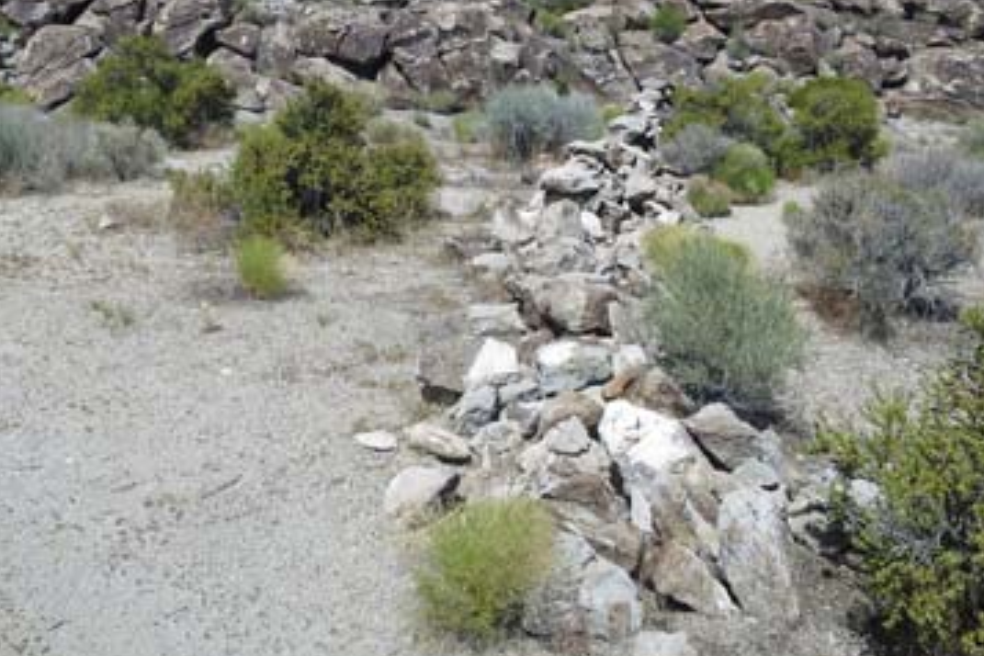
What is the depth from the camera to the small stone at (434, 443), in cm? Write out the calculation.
Edges: (404, 429), (472, 457)
True span across the line of sight: about 41.0 cm
Span in the image = sqrt((472 - 404)^2 + (457 - 429)^2) = 74 px
Focal length: about 860 px
Distance = focal length * true span / span in the image = 860 * 41.0 / 74 = 476.5 cm
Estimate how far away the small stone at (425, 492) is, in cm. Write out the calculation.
Edges: (383, 492), (455, 492)
True span across the line of sight: about 36.0 cm
Span in the image = 455 - 383 = 72 px
Distance = focal length * true span / span in the image = 860 * 36.0 / 72 = 430.0 cm
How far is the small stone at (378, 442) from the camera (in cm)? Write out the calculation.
Edges: (354, 441), (398, 441)
True span across the line of sight: about 26.1 cm
Span in the image = 398 - 354 = 44 px
Distance = focal length * true span / span in the image = 860 * 26.1 / 44 = 510.1 cm
